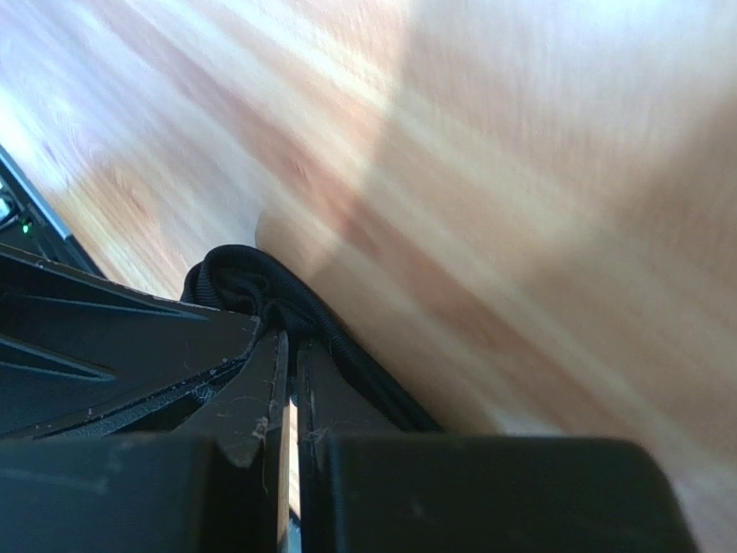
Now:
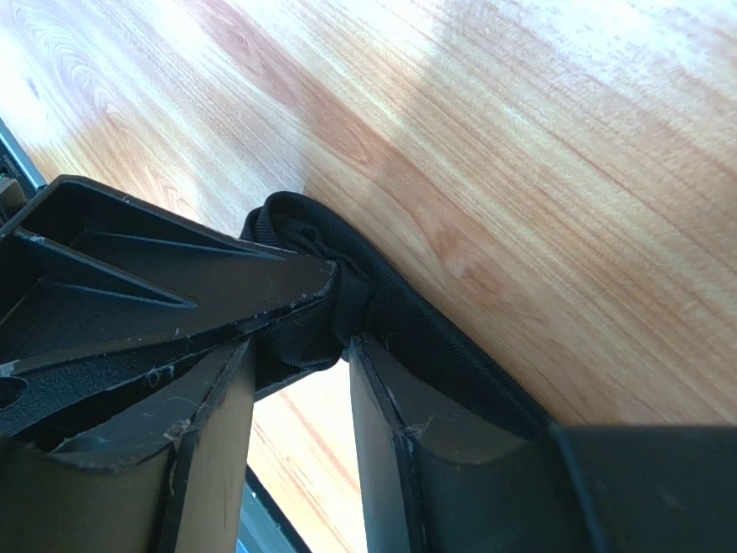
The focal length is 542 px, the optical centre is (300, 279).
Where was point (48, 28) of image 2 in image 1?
[58, 102]
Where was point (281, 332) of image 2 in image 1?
moved
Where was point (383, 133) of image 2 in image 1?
[516, 325]
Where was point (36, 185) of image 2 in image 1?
[64, 236]
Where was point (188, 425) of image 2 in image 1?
on the gripper
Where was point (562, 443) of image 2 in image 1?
on the gripper
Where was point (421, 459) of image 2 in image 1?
on the gripper
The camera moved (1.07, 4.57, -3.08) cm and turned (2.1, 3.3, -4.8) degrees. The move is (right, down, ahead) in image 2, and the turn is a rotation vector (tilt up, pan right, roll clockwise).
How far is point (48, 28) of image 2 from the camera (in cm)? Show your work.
In image 1: (58, 102)
Lens distortion: small
Without the rotation = (58, 102) rotated by (-2.1, -3.3, 4.8) degrees = (38, 98)
Disparity in y = 98 - 28 = 70 px
Pixels from centre = 98 - 279 = -181 px
Depth = (focal length * move down - pixels from centre * move ahead) / disparity = (542 * 4.57 - (-181) * (-3.08)) / 70 = (2476.94 - 557.48) / 70 = 1919.46 / 70 = 27.4 cm
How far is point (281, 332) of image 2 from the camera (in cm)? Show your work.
In image 1: it moved, so can't triangulate
Estimated depth ~ 13.6 cm
